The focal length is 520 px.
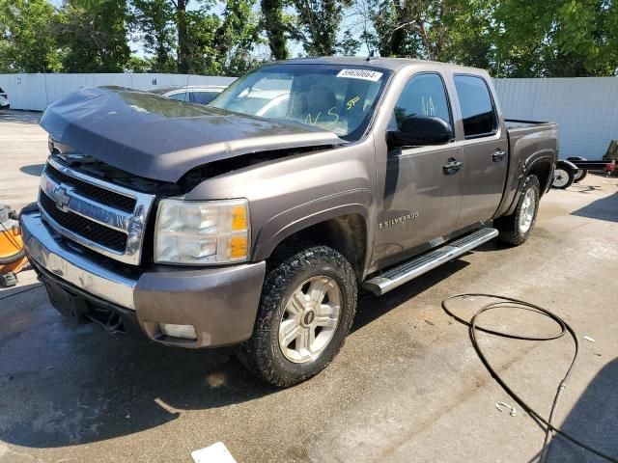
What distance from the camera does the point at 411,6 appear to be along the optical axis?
20.1 meters

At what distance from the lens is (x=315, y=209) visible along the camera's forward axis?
2.89 m

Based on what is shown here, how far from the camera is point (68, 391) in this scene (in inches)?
121

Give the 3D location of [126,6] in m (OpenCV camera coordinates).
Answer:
(-10.03, -12.36, 28.72)

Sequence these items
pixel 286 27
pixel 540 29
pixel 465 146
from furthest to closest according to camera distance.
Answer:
pixel 286 27, pixel 540 29, pixel 465 146

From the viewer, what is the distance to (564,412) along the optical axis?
3062 millimetres

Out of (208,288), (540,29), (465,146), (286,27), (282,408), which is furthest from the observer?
(286,27)

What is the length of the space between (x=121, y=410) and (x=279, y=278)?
1170 millimetres

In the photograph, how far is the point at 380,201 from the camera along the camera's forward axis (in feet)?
11.3

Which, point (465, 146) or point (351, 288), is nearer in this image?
point (351, 288)

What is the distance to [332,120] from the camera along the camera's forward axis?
3.63 metres

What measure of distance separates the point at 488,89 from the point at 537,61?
747 inches

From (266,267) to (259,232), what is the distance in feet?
0.81

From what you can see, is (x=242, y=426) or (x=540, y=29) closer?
(x=242, y=426)

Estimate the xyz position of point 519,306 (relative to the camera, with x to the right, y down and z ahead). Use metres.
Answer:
(1.83, 0.65, 4.57)

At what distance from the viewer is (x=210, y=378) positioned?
3.28 metres

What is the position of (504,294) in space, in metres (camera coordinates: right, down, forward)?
(1.80, 0.58, 4.82)

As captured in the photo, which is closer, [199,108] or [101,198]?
[101,198]

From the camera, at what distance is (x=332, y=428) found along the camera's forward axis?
284 cm

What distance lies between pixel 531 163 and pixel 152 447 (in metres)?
4.79

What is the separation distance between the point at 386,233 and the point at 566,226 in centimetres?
493

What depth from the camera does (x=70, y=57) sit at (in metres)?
32.6

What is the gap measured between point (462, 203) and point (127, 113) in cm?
279
